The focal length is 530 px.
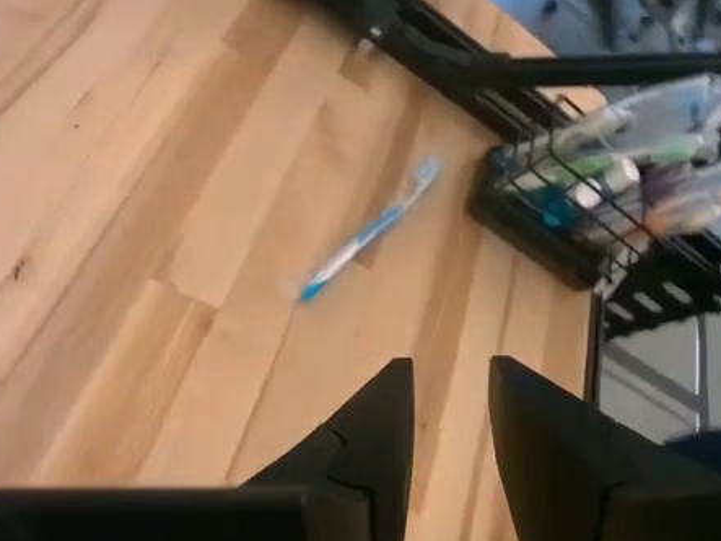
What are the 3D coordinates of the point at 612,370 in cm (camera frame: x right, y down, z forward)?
(89.0, 35.3, 177.6)

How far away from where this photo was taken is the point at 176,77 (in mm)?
384

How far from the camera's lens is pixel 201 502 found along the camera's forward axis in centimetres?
3.5

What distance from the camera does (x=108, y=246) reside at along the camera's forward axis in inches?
12.71

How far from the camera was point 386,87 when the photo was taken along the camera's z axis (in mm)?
480

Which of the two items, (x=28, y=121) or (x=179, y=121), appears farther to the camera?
(x=179, y=121)

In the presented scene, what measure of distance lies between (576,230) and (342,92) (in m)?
0.245

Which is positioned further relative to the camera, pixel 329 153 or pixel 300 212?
pixel 329 153

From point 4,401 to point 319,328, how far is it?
6.95 inches

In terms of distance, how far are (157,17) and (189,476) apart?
0.314 metres

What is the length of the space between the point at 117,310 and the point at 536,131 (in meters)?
0.420

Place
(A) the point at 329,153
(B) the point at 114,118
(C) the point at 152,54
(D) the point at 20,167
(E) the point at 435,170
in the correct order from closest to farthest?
(D) the point at 20,167, (B) the point at 114,118, (C) the point at 152,54, (A) the point at 329,153, (E) the point at 435,170

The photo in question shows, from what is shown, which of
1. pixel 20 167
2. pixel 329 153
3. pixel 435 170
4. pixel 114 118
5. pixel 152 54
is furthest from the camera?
pixel 435 170

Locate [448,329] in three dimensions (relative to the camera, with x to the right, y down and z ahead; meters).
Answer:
(0.071, 0.047, 0.417)

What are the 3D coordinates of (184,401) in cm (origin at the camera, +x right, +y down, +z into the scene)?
(-10.0, 7.6, 31.1)

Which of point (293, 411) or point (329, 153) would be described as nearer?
point (293, 411)

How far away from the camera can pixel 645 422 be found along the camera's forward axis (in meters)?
1.759

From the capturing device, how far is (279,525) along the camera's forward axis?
0.035 meters

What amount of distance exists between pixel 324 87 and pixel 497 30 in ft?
0.884

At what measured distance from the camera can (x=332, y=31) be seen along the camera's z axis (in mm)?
472

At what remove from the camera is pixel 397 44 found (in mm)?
487

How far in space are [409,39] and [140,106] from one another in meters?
0.246

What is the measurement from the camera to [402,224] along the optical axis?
1.420 feet
